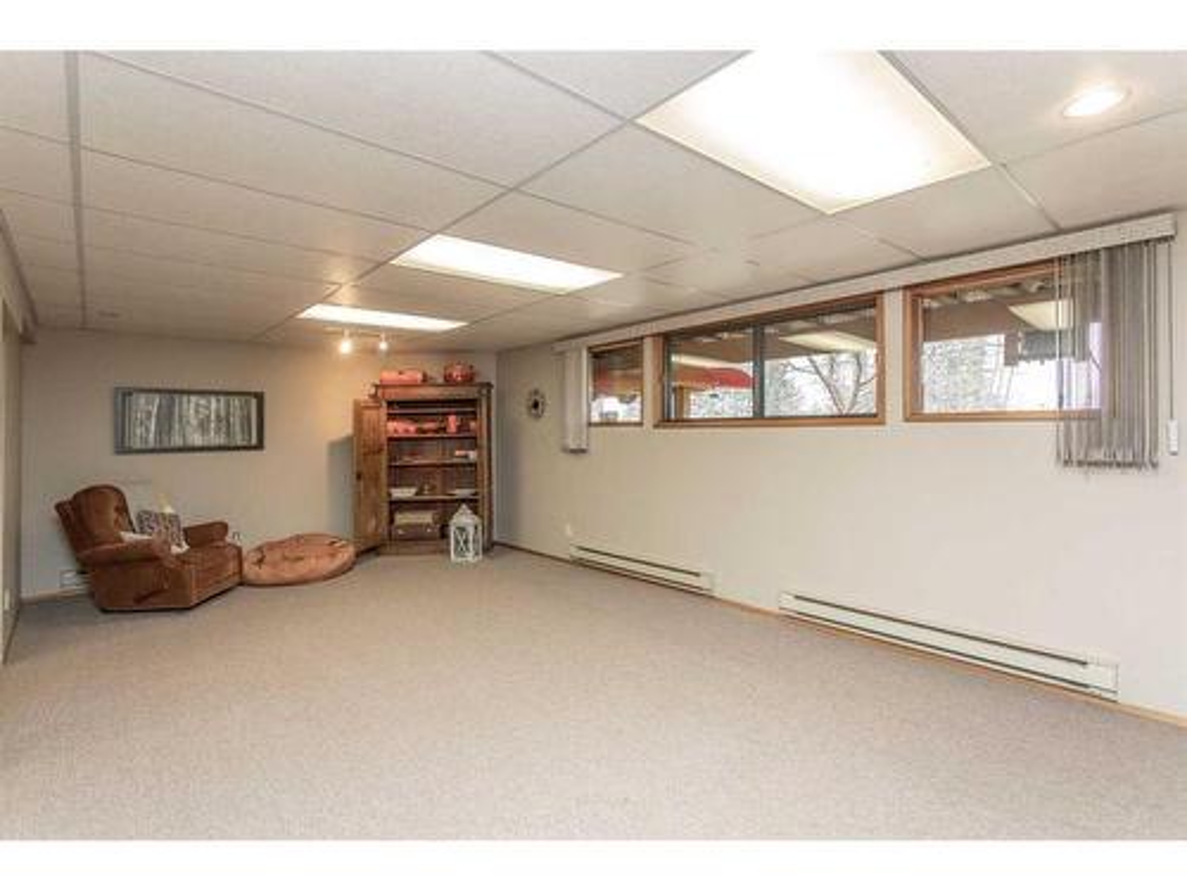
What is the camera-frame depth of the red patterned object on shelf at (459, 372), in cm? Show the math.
Opposite edges: (442, 373), (477, 373)
Physical size parallel to the image plane ≈ 39.1 cm
Size in the image = 477 - 442 = 35 px
Focal length ≈ 590 px
Depth = focal length · physical size / size in the image = 590 · 39.1 / 35 = 659.1 cm
